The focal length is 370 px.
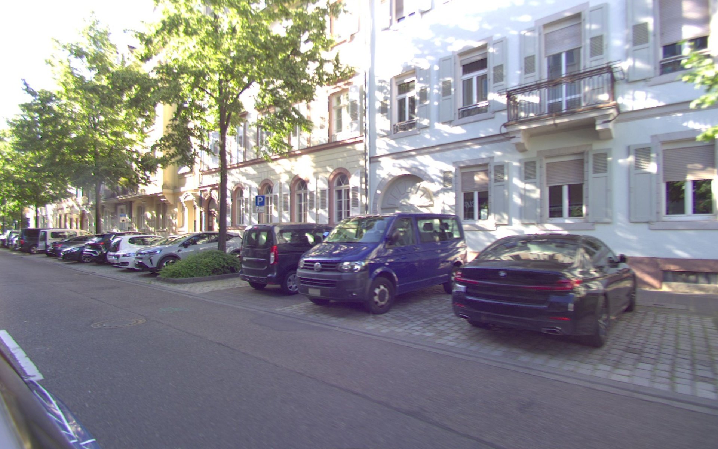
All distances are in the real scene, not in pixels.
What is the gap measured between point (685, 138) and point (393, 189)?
28.0ft

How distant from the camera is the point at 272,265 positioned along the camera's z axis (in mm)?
9006

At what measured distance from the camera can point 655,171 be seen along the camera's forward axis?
360 inches

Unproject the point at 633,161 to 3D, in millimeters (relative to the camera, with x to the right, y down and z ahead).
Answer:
(7072, -1525, 9435)

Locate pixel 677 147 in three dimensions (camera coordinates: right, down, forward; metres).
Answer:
(7.86, -1.78, 9.04)

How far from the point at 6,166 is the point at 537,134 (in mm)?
41274

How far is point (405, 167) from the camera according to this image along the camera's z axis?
13894 millimetres

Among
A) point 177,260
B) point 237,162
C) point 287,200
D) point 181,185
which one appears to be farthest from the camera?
point 181,185

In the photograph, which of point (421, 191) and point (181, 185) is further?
point (181, 185)

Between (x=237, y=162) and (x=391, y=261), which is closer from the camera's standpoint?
(x=391, y=261)

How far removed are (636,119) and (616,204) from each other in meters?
2.11

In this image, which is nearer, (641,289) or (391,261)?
(391,261)

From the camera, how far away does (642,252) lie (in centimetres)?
946

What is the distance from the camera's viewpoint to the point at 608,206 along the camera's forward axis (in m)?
9.74

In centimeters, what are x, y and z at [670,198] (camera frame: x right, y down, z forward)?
(779, -59, 917)

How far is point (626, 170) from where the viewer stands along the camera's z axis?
375 inches

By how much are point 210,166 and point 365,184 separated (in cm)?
1277

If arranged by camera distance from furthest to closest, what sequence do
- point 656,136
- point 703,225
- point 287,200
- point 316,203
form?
point 287,200 > point 316,203 > point 656,136 > point 703,225

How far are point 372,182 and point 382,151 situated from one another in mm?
1222

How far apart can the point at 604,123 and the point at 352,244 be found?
719 cm

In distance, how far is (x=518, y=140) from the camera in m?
10.6

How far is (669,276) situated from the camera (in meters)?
9.00

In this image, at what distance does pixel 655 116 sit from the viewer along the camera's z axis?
9188 millimetres
